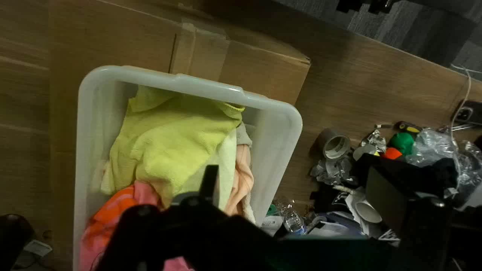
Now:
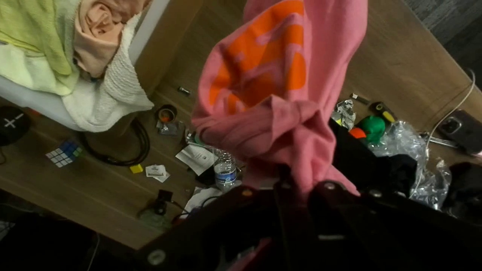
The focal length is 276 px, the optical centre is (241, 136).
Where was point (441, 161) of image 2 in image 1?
[467, 142]
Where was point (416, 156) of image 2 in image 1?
[450, 153]
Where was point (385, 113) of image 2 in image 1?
[408, 128]
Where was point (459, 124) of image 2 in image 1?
[470, 110]
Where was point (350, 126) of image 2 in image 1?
[384, 149]
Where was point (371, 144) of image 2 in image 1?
[409, 158]
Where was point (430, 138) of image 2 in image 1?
[451, 129]
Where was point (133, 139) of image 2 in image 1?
hidden
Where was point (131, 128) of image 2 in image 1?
hidden
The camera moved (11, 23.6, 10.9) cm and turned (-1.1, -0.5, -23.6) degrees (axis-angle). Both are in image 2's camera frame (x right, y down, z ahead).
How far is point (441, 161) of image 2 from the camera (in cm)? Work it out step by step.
Same point in image 1: (467, 142)
Lens distortion: small
Without the rotation = (467, 142) rotated by (1.1, 0.5, 23.6) degrees = (450, 228)
Parallax in y = 228 − 161 = 67 px
Pixels from centre = 228 − 136 = 92 px
Depth = (focal length × move down − pixels from centre × move ahead) / parallax = (276 × 23.6 − 92 × 10.9) / 67 = (6513.6 − 1002.8) / 67 = 5510.8 / 67 = 82.3 cm
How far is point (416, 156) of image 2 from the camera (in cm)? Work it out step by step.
Same point in image 1: (450, 153)
Lens distortion: small
Without the rotation = (450, 153) rotated by (1.1, 0.5, 23.6) degrees = (430, 231)
Parallax in y = 231 − 156 = 75 px
Pixels from centre = 231 − 136 = 95 px
Depth = (focal length × move down − pixels from centre × move ahead) / parallax = (276 × 23.6 − 95 × 10.9) / 75 = (6513.6 − 1035.5) / 75 = 5478.1 / 75 = 73.0 cm
